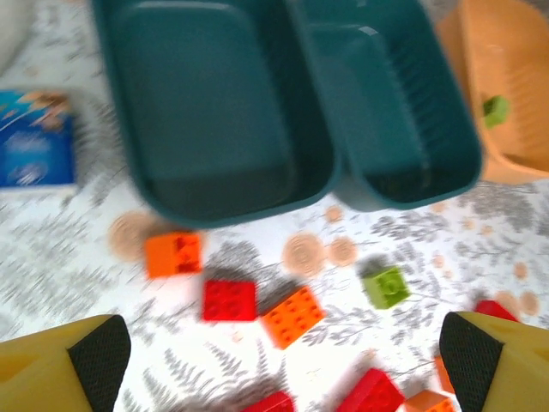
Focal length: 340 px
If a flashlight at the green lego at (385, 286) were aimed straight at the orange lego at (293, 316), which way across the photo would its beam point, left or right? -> left
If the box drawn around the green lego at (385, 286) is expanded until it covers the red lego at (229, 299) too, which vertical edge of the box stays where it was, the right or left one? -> right
